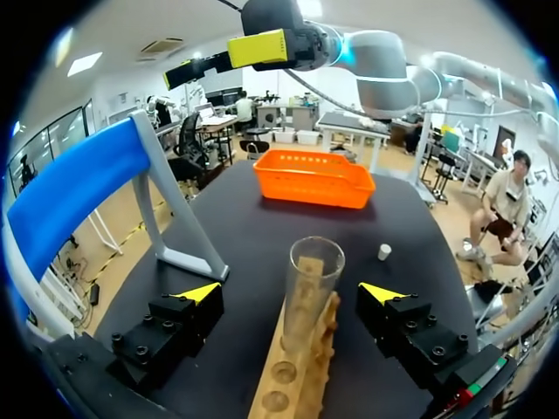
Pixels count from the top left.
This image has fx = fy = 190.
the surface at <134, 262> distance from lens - 115.8 cm
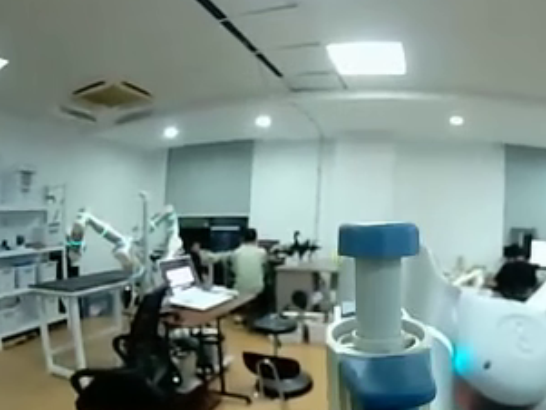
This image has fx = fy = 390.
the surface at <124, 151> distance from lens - 575.2 cm
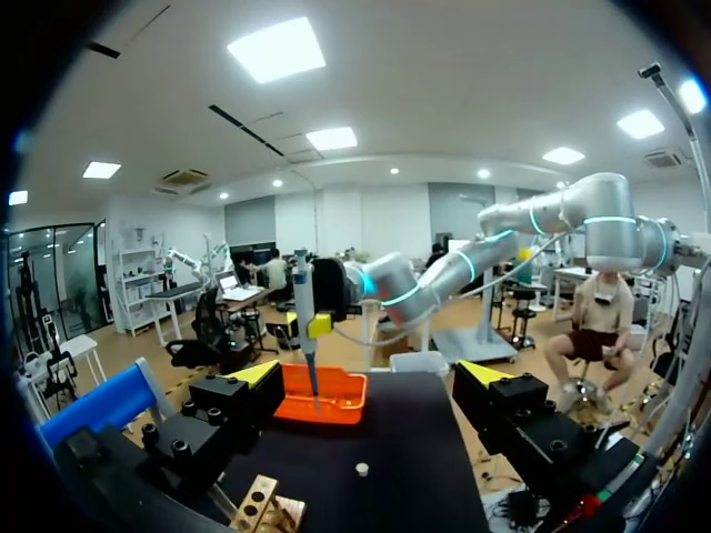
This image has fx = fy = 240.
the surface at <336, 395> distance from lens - 61.3 cm
